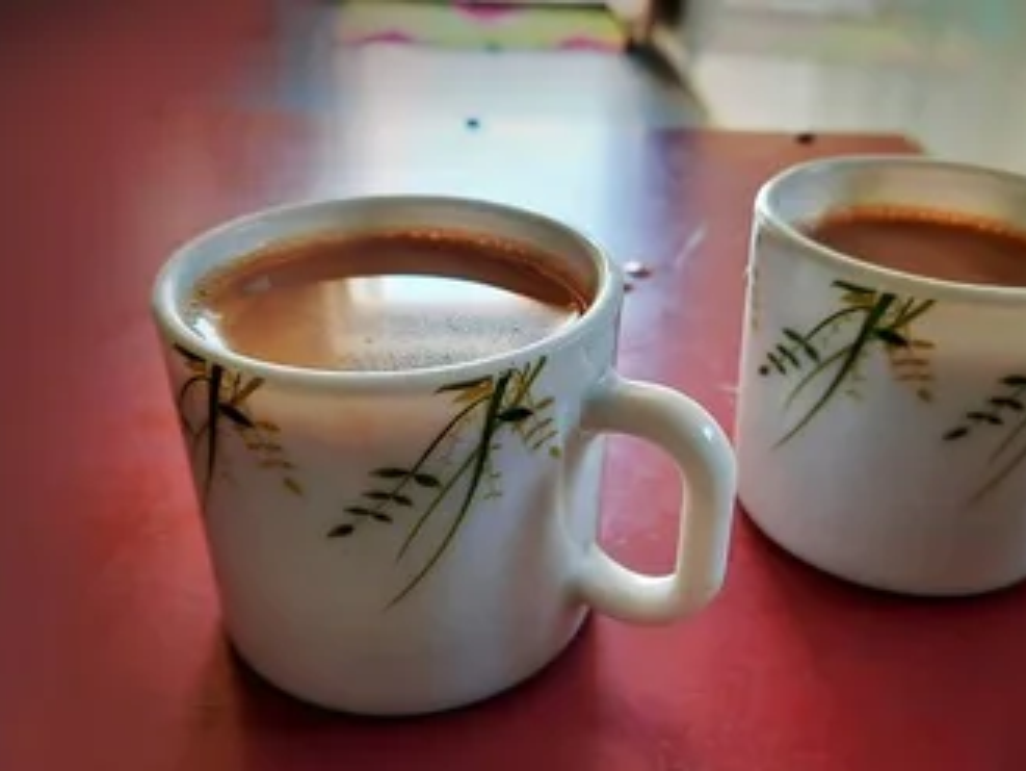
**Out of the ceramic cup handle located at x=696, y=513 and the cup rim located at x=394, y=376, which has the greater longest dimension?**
cup rim

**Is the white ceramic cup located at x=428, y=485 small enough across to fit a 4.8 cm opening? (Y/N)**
N.

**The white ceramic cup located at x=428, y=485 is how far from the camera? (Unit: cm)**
32.6

